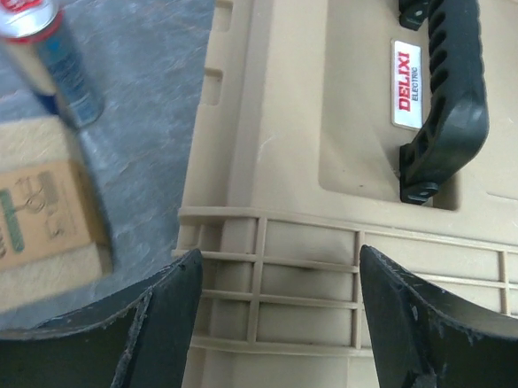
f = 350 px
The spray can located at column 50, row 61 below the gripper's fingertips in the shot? No.
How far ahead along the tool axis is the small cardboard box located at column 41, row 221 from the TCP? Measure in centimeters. 9.1 cm forward.
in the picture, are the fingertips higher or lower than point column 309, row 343 The fingertips are higher in the picture.
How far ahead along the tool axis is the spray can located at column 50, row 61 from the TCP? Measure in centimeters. 16.6 cm forward.
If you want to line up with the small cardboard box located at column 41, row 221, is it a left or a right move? That's left.
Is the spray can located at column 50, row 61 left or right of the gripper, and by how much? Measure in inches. 6.7 in left to line up with the spray can located at column 50, row 61.
